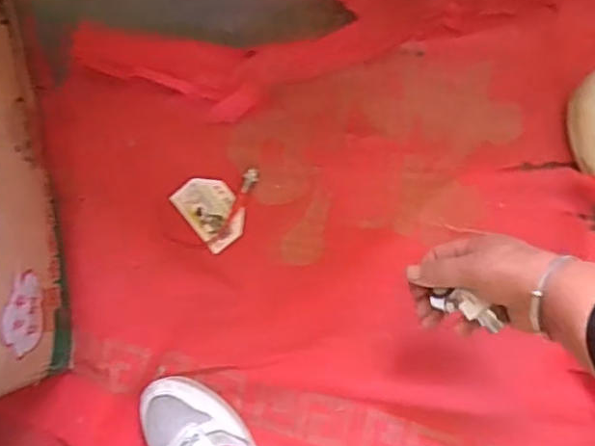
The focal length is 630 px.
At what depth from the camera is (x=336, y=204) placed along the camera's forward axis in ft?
2.129

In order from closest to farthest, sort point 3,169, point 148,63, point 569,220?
point 3,169 → point 569,220 → point 148,63

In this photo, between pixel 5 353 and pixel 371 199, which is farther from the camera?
pixel 371 199

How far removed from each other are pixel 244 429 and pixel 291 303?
136mm

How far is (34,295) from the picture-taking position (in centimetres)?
56.8

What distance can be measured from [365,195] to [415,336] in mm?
151

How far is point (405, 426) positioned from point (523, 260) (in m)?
0.247

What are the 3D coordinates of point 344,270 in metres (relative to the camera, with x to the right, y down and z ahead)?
(0.048, 0.049, 0.648)

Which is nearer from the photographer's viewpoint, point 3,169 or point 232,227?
point 3,169

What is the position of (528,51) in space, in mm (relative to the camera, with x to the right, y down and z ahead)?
(225, -167, 640)

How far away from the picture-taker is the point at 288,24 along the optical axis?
0.686 m

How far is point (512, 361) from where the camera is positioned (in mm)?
613

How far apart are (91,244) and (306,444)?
0.309 meters

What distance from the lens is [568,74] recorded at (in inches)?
25.08

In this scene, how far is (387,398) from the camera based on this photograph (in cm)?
63.3

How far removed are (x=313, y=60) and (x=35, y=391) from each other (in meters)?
0.460

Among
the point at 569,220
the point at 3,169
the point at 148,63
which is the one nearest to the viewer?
the point at 3,169

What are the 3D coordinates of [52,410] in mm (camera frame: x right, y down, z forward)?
(-266, 204, 657)

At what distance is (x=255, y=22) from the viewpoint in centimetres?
68.6

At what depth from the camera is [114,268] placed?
2.146ft

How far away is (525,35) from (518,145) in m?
0.108

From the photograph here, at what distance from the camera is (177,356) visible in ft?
2.115
